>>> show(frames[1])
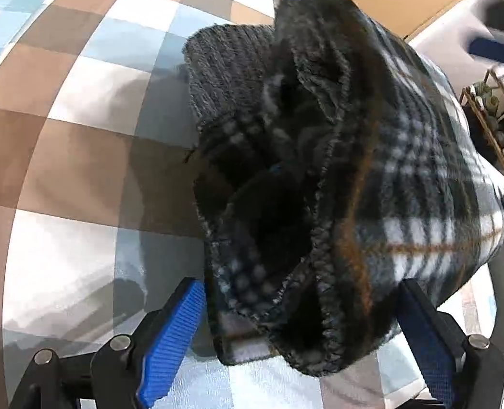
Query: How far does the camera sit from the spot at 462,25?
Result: 140.0 cm
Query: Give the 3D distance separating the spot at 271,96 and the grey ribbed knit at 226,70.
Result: 4.5 cm
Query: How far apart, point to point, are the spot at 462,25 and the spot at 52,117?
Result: 232.2 cm
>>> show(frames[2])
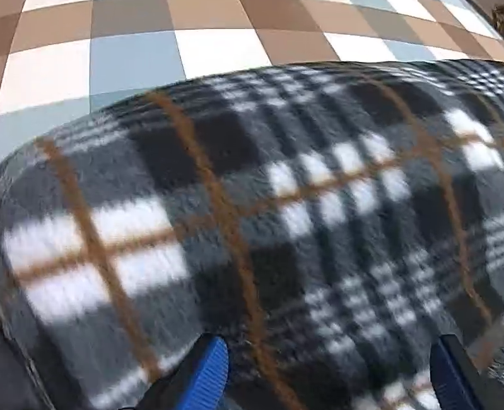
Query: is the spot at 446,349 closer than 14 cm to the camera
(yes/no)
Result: yes
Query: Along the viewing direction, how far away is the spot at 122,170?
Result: 10.6 cm
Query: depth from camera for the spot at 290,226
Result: 11.1 cm
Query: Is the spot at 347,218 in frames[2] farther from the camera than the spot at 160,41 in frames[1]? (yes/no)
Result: no
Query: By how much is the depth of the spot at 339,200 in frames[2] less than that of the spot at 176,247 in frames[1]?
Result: 2.9 cm
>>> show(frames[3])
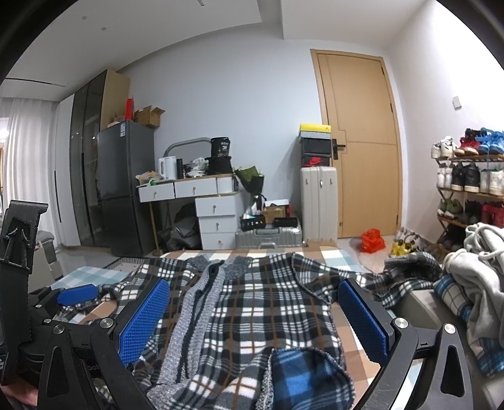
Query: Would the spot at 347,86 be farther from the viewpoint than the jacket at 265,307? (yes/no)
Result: yes
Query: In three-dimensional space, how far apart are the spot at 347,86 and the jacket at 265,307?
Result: 218.3 cm
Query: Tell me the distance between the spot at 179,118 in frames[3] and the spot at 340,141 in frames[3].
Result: 167.1 cm
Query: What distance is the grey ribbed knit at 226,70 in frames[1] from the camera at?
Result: 16.2 cm
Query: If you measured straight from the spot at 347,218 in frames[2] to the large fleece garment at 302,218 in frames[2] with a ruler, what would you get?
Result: 1.6 cm
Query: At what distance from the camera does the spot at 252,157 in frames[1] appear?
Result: 14.0 cm
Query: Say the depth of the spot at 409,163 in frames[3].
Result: 160.8 cm
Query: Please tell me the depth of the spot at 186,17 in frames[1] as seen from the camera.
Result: 23.5 cm
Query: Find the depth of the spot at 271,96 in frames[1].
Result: 13.5 cm
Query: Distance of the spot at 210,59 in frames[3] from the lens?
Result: 178.7 cm
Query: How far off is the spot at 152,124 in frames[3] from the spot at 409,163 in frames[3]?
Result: 274.4 cm
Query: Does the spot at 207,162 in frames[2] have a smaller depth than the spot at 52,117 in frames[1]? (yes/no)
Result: yes
